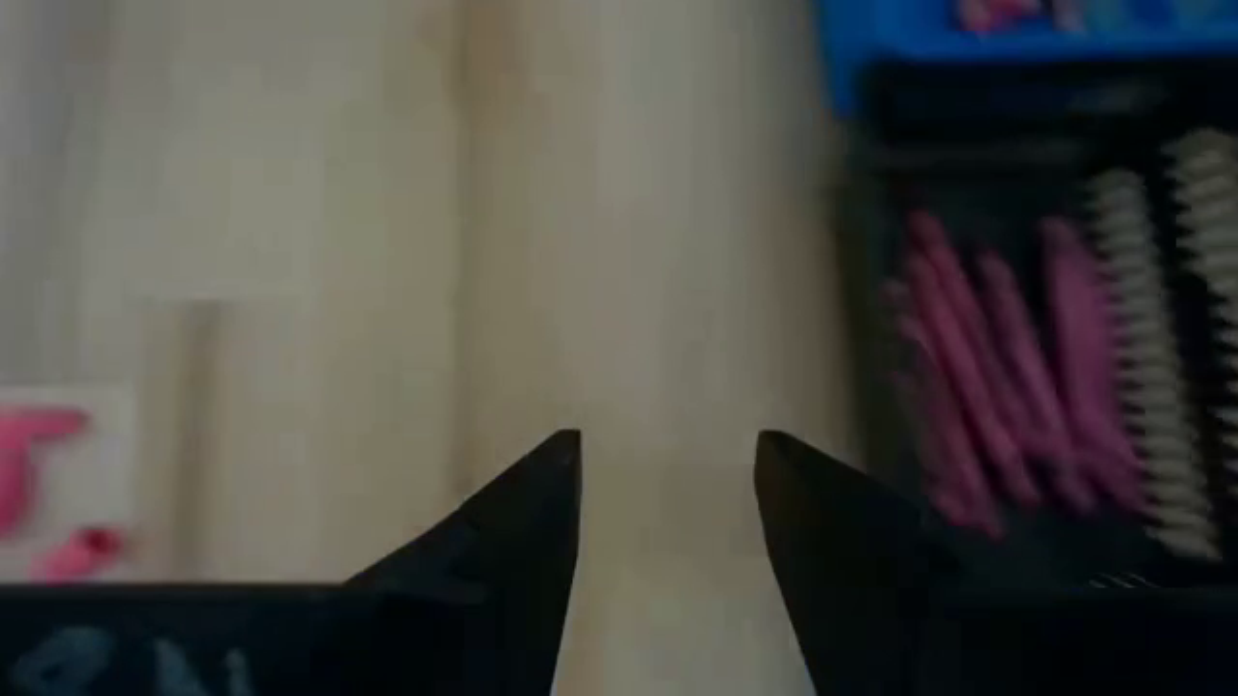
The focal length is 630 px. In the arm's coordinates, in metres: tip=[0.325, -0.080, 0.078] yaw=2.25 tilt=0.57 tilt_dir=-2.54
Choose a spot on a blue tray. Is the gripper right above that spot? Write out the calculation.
Blue tray: pixel (896, 29)
Going straight down, the gripper lands at: (644, 477)
Error right in the picture ≈ 0.058 m
Error up in the picture ≈ 0.106 m
Picture right, in the arm's axes = (cos(yaw), sin(yaw)) = (cos(2.25), sin(2.25)) = (-0.628, 0.778)
Picture up, in the arm's axes = (-sin(yaw), cos(yaw)) = (-0.778, -0.628)
Move = error right × picture right + error up × picture up = 0.058 × (-0.628, 0.778) + 0.106 × (-0.778, -0.628) = (-0.119, -0.021) m
Goal = tip + move = (0.325, -0.080) + (-0.119, -0.021) = (0.206, -0.101) m
Distance to move = √((-0.119)² + (-0.021)²) = 0.121 m
Lined up (within 0.02 m)? 0.121 ≥ 0.02, so no
